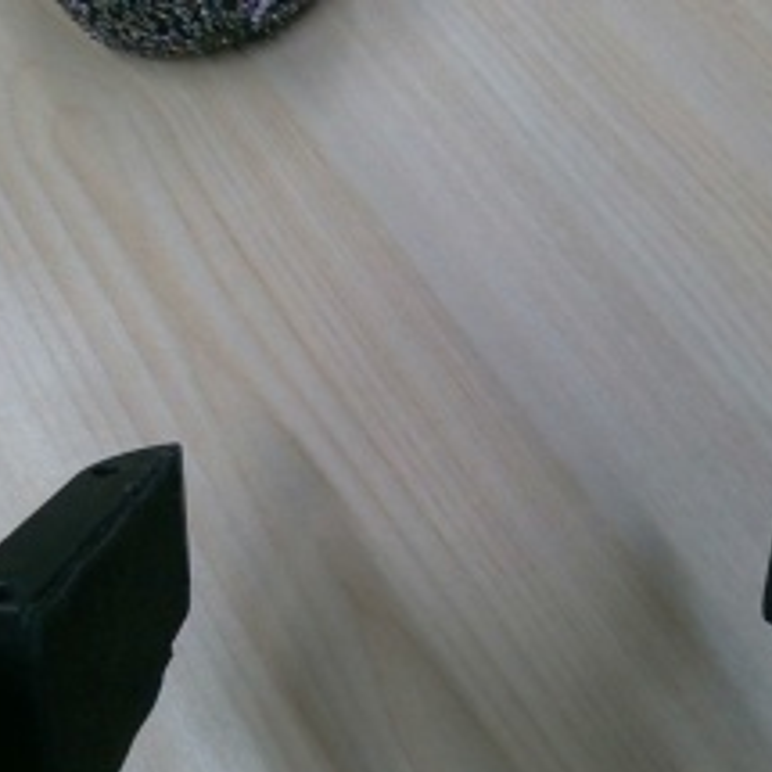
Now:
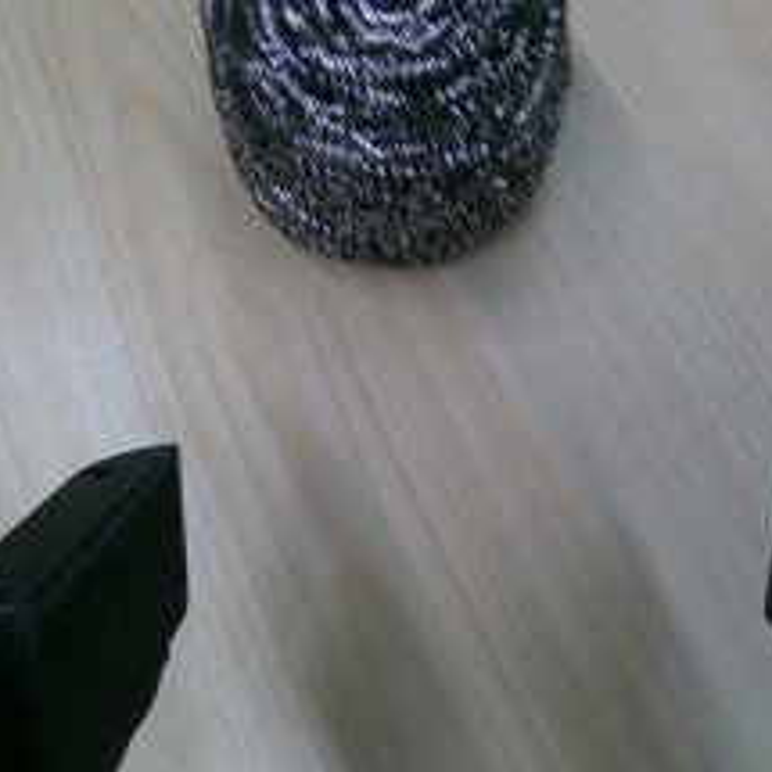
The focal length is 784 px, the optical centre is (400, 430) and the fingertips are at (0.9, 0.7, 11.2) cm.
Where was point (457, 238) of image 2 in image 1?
[262, 14]
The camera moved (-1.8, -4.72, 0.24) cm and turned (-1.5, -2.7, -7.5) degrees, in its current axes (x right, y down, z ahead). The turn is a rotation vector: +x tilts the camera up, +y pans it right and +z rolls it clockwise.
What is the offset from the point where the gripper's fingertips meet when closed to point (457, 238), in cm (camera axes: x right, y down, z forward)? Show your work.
Same point in image 1: (262, 14)
Lens distortion: small
With the camera's turn undone = (262, 14) rotated by (1.5, 2.7, 7.5) degrees = (355, -22)
Disparity in y = -22 − 238 = -260 px
Pixels from centre = -22 − 430 = -452 px
Depth = (focal length × move down − pixels from centre × move ahead) / disparity = (784 × (-4.72) − (-452) × 0.24) / (-260) = (-3700.48 − (-108.48)) / (-260) = -3592 / (-260) = 13.8 cm
Right of the camera = (x − centre x) × depth / focal length = (457 − 400) × 13.8 / 784 = 1.0 cm
Down from the camera = (y − centre y) × depth / focal length = (238 − 430) × 13.8 / 784 = -3.4 cm
From the fingertips = (right, down, depth) − fingertips = (1.0, -3.4, 13.8) − (0.9, 0.7, 11.2) = (0.1, -4.1, 2.6) cm
Is that point where the fingertips would close? no
